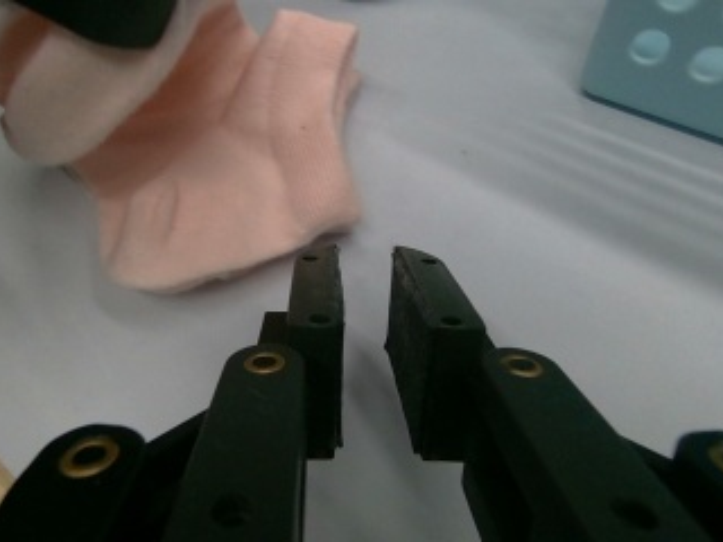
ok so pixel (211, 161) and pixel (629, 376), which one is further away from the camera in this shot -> Pixel (211, 161)
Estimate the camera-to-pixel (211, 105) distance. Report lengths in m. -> 0.151 metres
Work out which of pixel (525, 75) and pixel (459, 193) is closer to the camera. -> Pixel (459, 193)
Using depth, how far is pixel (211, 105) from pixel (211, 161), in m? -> 0.020 metres
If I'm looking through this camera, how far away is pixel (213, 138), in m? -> 0.148 metres
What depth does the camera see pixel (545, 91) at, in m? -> 0.161 metres
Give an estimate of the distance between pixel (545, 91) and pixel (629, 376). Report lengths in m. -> 0.093 metres
